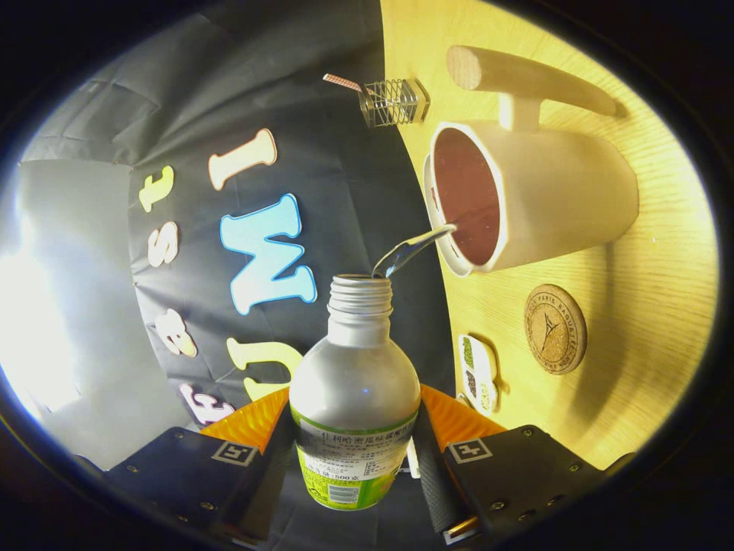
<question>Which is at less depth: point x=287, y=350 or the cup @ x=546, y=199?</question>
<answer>cup @ x=546, y=199</answer>
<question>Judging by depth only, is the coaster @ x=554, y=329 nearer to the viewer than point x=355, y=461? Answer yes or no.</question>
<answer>No</answer>
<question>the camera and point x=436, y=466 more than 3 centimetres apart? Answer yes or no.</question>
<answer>Yes</answer>
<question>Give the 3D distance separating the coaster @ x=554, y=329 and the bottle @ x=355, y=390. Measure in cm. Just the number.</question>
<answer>18.3</answer>
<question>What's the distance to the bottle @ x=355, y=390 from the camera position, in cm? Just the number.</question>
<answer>9.0</answer>
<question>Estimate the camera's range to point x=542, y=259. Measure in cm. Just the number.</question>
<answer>8.7</answer>
